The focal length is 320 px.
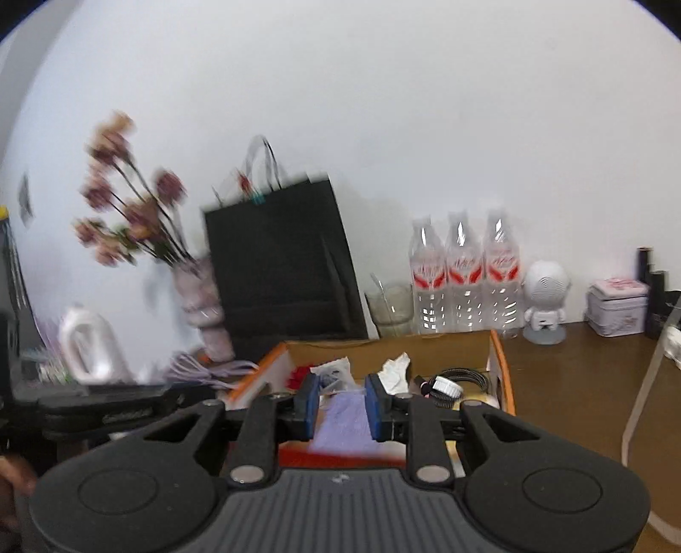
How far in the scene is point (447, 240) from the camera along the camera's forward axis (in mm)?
498

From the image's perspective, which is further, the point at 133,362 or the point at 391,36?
the point at 133,362

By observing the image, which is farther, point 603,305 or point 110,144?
point 603,305

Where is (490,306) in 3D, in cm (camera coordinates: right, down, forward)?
(24.4, 0.0, 48.5)

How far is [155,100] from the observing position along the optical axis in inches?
22.94

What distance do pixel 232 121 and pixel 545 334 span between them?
72.1cm

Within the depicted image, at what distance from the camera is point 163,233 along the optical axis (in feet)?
1.764

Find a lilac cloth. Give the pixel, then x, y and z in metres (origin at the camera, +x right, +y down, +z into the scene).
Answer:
(343, 419), at (0.000, 0.137, 0.368)

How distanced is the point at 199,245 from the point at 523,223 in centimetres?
69.0

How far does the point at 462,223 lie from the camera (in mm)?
472

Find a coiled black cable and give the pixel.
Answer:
[458,377]

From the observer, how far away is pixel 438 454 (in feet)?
0.209

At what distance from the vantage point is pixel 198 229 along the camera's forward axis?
682 mm

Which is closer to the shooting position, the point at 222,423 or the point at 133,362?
the point at 222,423

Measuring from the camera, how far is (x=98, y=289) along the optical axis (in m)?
0.977

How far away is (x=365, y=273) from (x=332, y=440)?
333 millimetres

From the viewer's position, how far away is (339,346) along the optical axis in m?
0.475

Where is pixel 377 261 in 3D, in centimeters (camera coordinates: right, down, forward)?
(6.3, -8.2, 57.4)

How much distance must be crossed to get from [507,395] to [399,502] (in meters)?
0.262

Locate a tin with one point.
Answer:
(617, 306)
